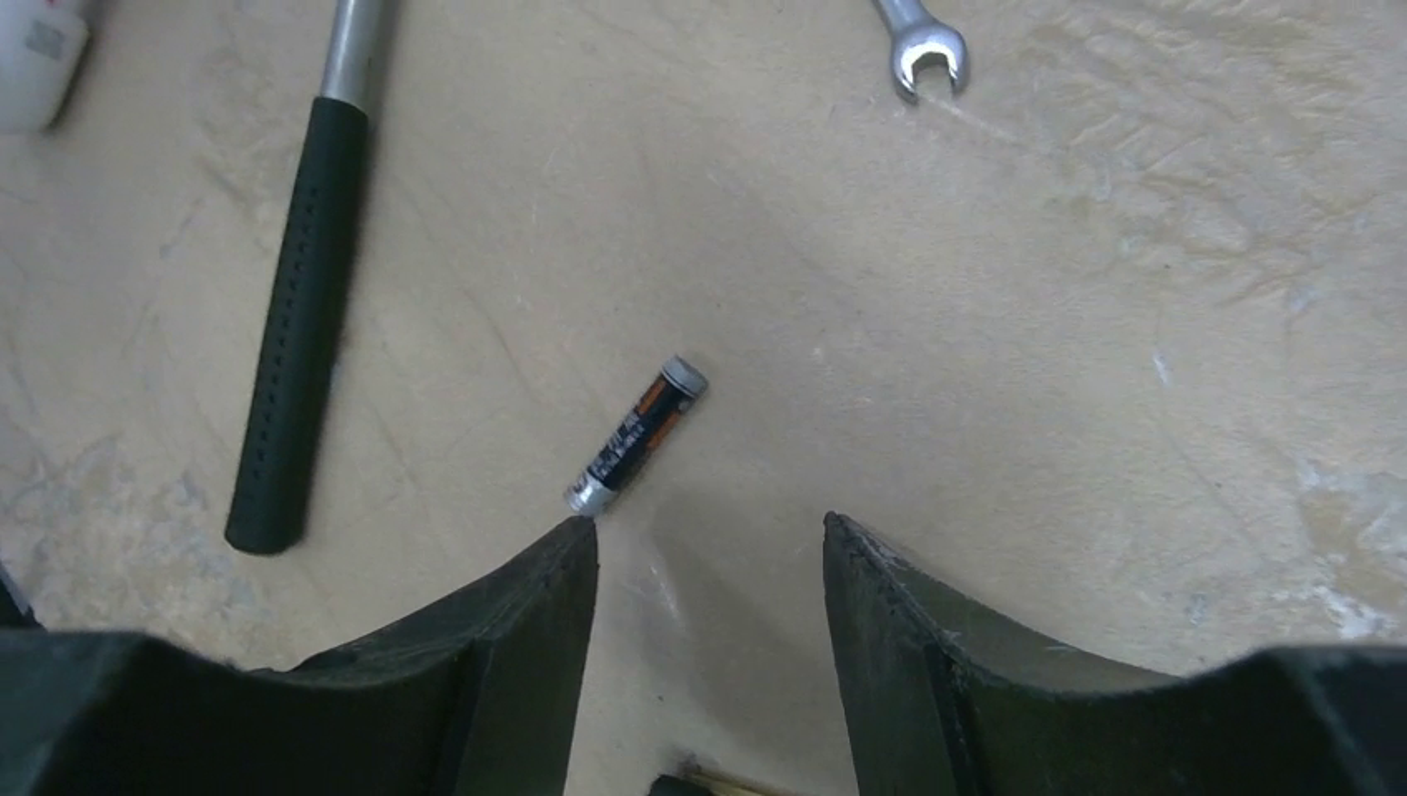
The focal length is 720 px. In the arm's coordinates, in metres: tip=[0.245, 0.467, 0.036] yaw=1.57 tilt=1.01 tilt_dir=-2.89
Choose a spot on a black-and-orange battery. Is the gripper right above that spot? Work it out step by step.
Black-and-orange battery: at (676, 388)
Spot straight below the gripper: (731, 533)
Offset right in the picture ≈ -0.010 m
Offset up in the picture ≈ 0.032 m
Picture right, in the arm's axes = (cos(yaw), sin(yaw)) = (cos(1.57), sin(1.57)) = (0.001, 1.000)
Picture up, in the arm's axes = (-sin(yaw), cos(yaw)) = (-1.000, 0.001)
Move = offset right * picture right + offset up * picture up = -0.010 * (0.001, 1.000) + 0.032 * (-1.000, 0.001) = (-0.032, -0.010) m
Goal = tip + move = (0.245, 0.467) + (-0.032, -0.010) = (0.213, 0.457) m
Length of the move = sqrt((-0.032)^2 + (-0.010)^2) = 0.034 m
Lined up (within 0.02 m)? 0.034 >= 0.02, so no
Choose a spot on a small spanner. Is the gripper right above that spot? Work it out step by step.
Small spanner: at (925, 40)
Spot straight below the gripper: (731, 533)
Offset right in the picture ≈ 0.047 m
Offset up in the picture ≈ 0.103 m
Picture right, in the arm's axes = (cos(yaw), sin(yaw)) = (cos(1.57), sin(1.57)) = (0.001, 1.000)
Picture up, in the arm's axes = (-sin(yaw), cos(yaw)) = (-1.000, 0.001)
Move = offset right * picture right + offset up * picture up = 0.047 * (0.001, 1.000) + 0.103 * (-1.000, 0.001) = (-0.103, 0.047) m
Goal = tip + move = (0.245, 0.467) + (-0.103, 0.047) = (0.142, 0.514) m
Length of the move = sqrt((-0.103)^2 + 0.047^2) = 0.113 m
Lined up (within 0.02 m)? 0.113 >= 0.02, so no
